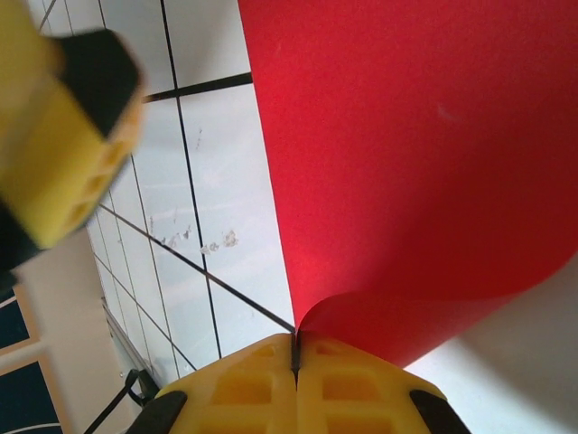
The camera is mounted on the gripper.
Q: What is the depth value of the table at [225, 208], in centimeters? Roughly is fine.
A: 17 centimeters
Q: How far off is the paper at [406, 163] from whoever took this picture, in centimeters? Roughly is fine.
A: 9 centimeters
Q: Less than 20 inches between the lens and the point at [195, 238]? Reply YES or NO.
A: YES
